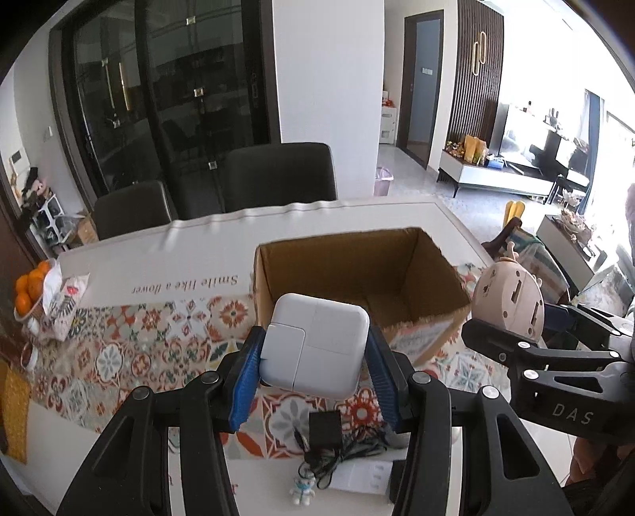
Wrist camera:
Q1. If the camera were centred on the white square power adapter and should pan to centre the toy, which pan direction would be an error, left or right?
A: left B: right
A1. A

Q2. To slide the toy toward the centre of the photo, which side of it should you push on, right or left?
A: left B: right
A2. B

